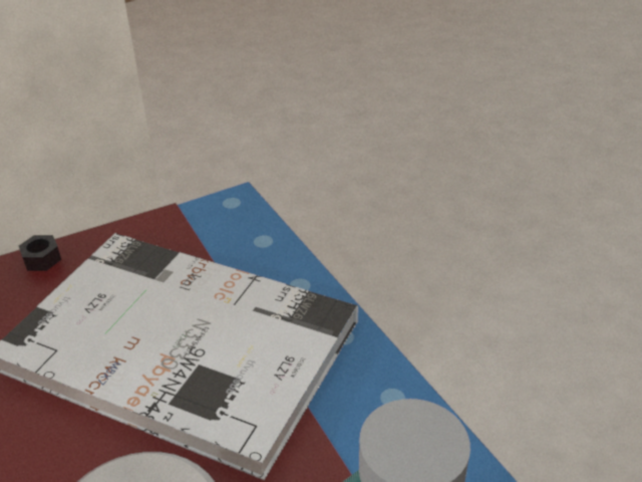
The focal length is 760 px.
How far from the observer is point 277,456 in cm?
42.0

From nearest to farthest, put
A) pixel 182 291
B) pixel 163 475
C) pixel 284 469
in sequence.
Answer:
1. pixel 163 475
2. pixel 284 469
3. pixel 182 291

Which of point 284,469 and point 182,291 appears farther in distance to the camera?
point 182,291

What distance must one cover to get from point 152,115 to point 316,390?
7.456 feet

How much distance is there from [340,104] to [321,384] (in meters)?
2.232

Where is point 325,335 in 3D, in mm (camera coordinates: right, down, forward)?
(3, 59, 472)

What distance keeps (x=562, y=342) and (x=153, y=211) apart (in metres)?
1.335

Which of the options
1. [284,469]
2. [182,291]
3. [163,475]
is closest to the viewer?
[163,475]

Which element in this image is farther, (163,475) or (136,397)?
(136,397)

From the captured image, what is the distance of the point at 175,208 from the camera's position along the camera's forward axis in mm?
608

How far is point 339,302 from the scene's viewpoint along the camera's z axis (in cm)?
49.5

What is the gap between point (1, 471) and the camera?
0.416 metres

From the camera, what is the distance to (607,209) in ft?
6.956

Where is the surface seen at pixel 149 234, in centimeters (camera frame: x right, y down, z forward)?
(-13.2, -0.5, 58.2)

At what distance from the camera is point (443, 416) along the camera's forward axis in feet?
0.708

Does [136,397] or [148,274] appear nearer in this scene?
[136,397]

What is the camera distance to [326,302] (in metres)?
0.495

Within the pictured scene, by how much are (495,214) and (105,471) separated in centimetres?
184.4

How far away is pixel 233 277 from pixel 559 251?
1613mm

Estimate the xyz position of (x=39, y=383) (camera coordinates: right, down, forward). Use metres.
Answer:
(-0.172, 0.087, 0.461)

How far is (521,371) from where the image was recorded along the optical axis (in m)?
1.665

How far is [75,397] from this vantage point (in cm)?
45.1
